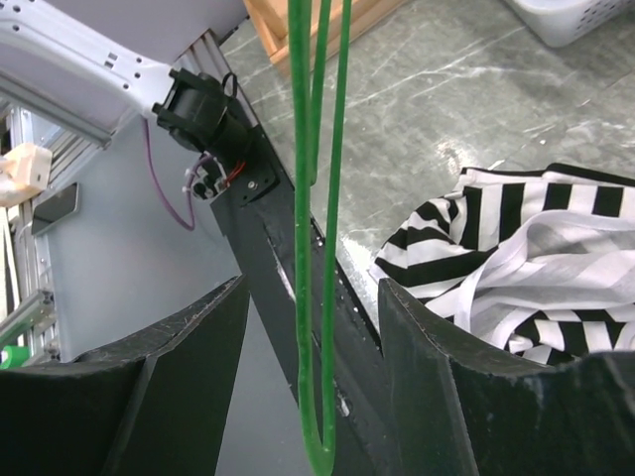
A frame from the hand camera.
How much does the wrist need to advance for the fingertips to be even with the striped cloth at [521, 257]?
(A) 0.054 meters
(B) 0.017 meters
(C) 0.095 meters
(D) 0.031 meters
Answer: (C) 0.095 meters
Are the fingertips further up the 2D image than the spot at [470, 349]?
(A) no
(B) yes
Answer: (B) yes
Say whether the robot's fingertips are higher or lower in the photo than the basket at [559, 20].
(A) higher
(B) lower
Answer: (B) lower
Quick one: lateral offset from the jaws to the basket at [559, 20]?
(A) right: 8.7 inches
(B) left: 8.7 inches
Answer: (A) right: 8.7 inches
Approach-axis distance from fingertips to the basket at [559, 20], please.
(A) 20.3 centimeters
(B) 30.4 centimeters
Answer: (B) 30.4 centimeters
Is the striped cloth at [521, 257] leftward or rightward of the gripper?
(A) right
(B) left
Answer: (A) right
